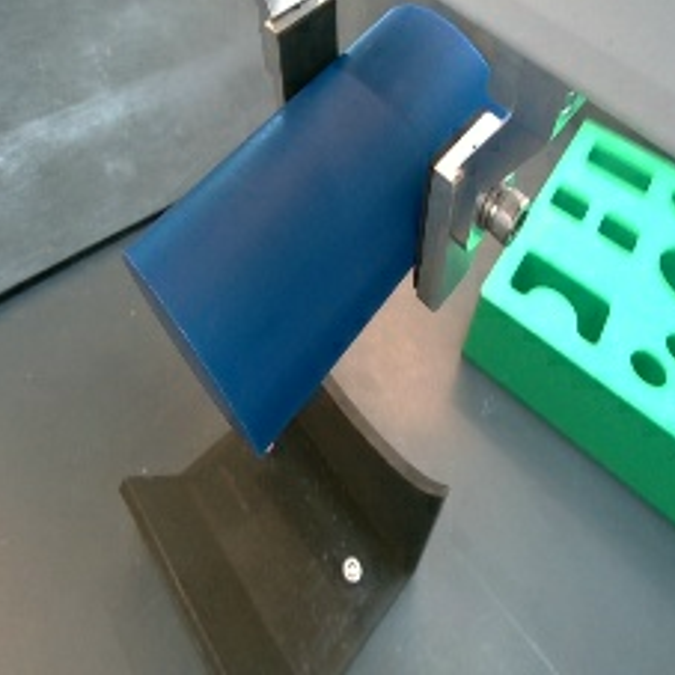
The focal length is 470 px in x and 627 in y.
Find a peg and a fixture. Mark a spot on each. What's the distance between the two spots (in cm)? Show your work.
Peg: pixel (304, 227), depth ~ 11.6 cm
Fixture: pixel (275, 554), depth ~ 24.9 cm
Difference across the image ~ 12.1 cm
Depth difference = 24.9 - 11.6 = 13.3 cm
Total distance = sqrt(difference across the image**2 + depth difference**2) = sqrt(12.1**2 + 13.3**2) = 18.0 cm
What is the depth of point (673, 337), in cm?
30.4
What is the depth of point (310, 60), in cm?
14.8
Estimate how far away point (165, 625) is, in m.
0.233
